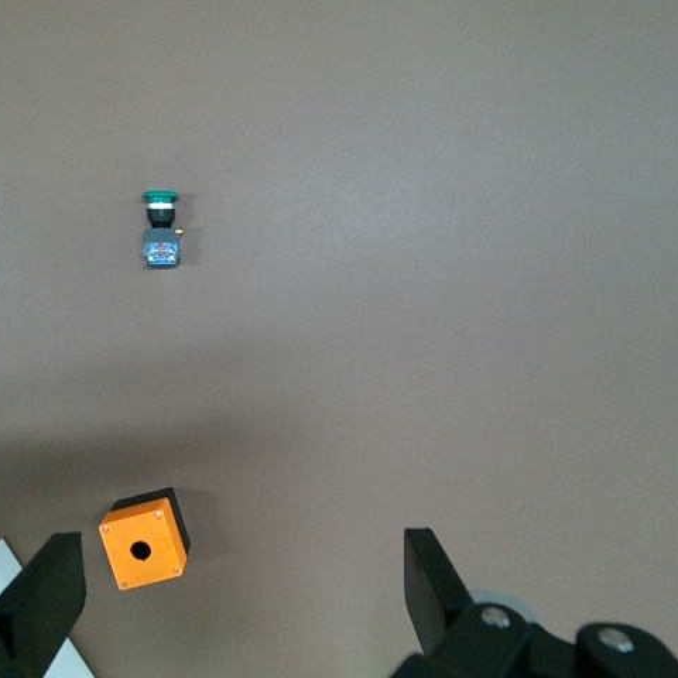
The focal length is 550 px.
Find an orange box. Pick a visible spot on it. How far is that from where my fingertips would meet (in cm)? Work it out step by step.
Where the fingertips would meet: at (244, 540), depth: about 16.4 cm
Orange box: at (143, 528), depth: about 58.0 cm
Forward = object depth - fingertip depth = 58.0 - 16.4 = 41.6 cm
Right of the fingertips: about -13.5 cm
Down from the fingertips: about 14.0 cm
Straight-line distance = sqrt(forward^2 + right^2 + down^2) = sqrt(41.6^2 + (-13.5)^2 + 14.0^2) = 45.9 cm
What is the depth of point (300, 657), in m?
0.67
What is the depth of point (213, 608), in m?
0.66
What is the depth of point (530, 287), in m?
0.61
